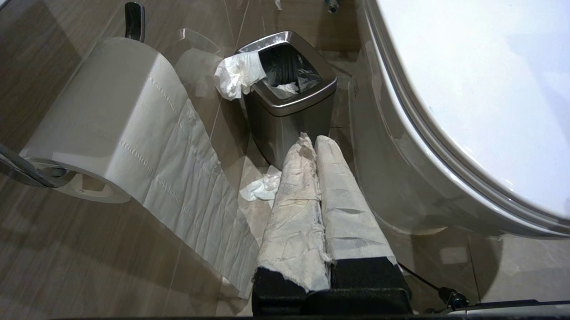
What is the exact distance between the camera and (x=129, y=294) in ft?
1.15

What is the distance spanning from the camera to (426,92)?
0.39 metres

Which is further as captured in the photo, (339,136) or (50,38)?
(339,136)

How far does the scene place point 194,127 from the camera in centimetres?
26.5

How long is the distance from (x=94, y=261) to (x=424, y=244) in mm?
675

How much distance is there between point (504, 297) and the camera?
63.7 cm

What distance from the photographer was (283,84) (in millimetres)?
802

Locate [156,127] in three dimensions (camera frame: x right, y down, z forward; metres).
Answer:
(-0.092, -0.026, 0.207)

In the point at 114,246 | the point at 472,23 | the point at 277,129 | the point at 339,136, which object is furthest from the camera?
the point at 339,136

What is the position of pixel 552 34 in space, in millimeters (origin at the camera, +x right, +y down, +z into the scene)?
(397, -193, 426)

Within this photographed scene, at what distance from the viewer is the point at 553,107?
366mm

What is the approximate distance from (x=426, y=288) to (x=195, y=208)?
597 millimetres

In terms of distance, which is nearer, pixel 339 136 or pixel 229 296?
pixel 229 296

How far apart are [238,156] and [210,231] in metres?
0.48

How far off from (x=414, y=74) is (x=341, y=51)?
2.505 ft

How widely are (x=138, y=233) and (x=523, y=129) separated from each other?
1.617ft

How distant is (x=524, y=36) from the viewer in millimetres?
427

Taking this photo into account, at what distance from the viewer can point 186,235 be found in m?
0.27

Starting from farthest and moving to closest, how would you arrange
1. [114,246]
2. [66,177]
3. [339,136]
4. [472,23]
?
[339,136] > [472,23] > [114,246] > [66,177]

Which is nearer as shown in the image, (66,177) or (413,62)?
(66,177)

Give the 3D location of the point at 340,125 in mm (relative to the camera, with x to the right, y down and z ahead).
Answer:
(180, -126, 937)

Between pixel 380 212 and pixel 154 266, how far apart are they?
1.715 ft

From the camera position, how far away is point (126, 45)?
7.88 inches
